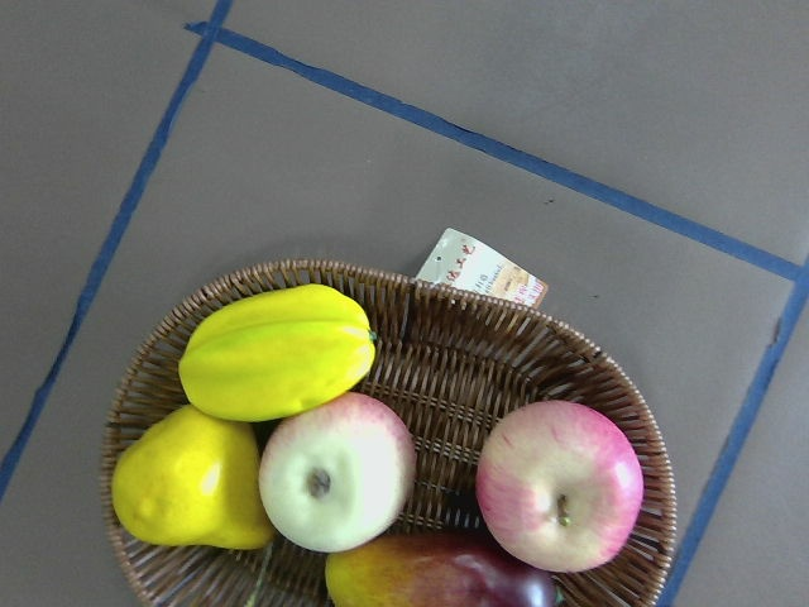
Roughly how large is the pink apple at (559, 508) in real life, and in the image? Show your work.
True size ≈ 7.9 cm
Edge pixels: (559, 401), (559, 570)
Size in pixels = 570 - 401 = 169 px
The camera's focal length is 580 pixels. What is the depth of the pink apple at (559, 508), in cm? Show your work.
Distance from the camera = focal length * true size / size in pixels = 580 * 7.9 / 169 = 27.1 cm
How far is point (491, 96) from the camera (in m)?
0.364
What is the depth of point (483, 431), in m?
0.345
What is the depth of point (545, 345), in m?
0.324
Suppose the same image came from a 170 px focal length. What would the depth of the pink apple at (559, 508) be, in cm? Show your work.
Distance from the camera = focal length * true size / size in pixels = 170 * 7.9 / 169 = 7.9 cm
